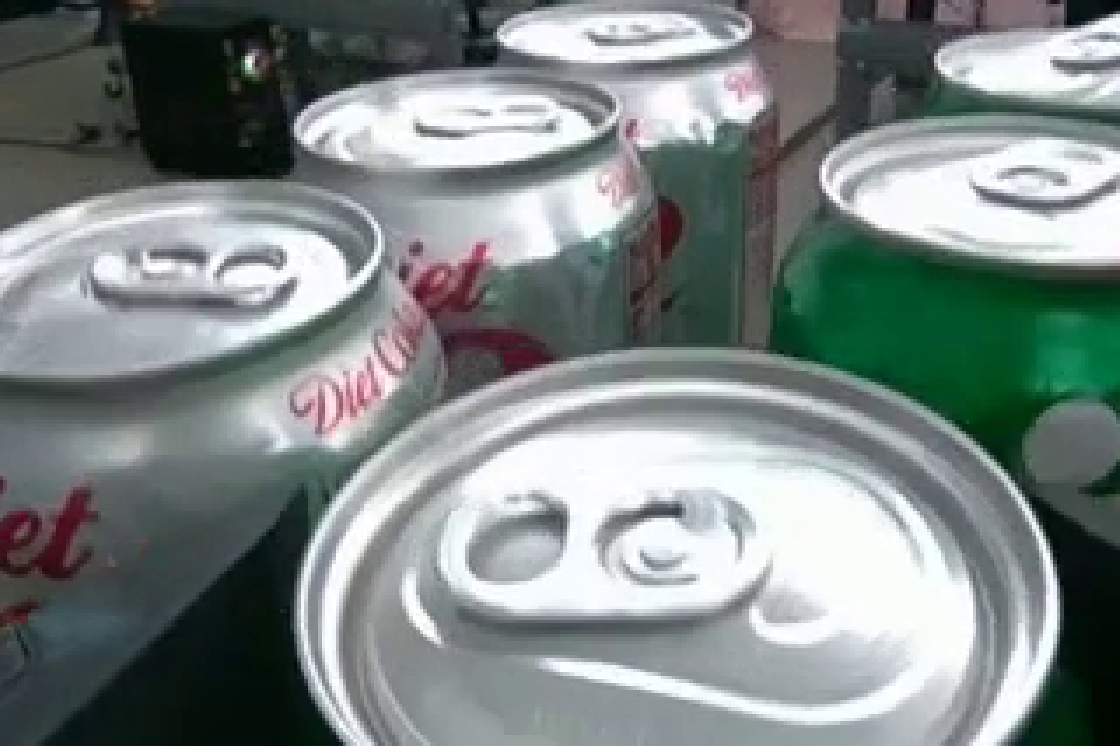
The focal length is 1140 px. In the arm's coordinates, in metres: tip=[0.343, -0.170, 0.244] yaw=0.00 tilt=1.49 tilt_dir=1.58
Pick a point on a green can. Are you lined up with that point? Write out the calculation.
Green can: pixel (673, 646)
Spot straight below the gripper: (691, 542)
Error right in the image ≈ -0.003 m
Error up in the image ≈ -0.028 m
Image right, in the arm's axes = (cos(yaw), sin(yaw)) = (cos(0.00), sin(0.00)) = (1.000, 0.000)
Image up, in the arm's axes = (-sin(yaw), cos(yaw)) = (0.000, 1.000)
Move = error right * image right + error up * image up = -0.003 * (1.000, 0.000) + (-0.028) * (0.000, 1.000) = (-0.003, -0.028) m
Goal = tip + move = (0.343, -0.170) + (-0.003, -0.028) = (0.340, -0.198) m
Distance to move = sqrt((-0.003)^2 + (-0.028)^2) = 0.028 m
Lined up (within 0.02 m)? 0.028 >= 0.02, so no
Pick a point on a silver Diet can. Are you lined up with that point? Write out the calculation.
Silver Diet can: pixel (134, 411)
Spot straight below the gripper: (691, 542)
Error right in the image ≈ -0.053 m
Error up in the image ≈ 0.007 m
Image right, in the arm's axes = (cos(yaw), sin(yaw)) = (cos(0.00), sin(0.00)) = (1.000, 0.000)
Image up, in the arm's axes = (-sin(yaw), cos(yaw)) = (0.000, 1.000)
Move = error right * image right + error up * image up = -0.053 * (1.000, 0.000) + 0.007 * (0.000, 1.000) = (-0.053, 0.007) m
Goal = tip + move = (0.343, -0.170) + (-0.053, 0.007) = (0.290, -0.163) m
Distance to move = sqrt((-0.053)^2 + 0.007^2) = 0.053 m
Lined up (within 0.02 m)? 0.053 >= 0.02, so no
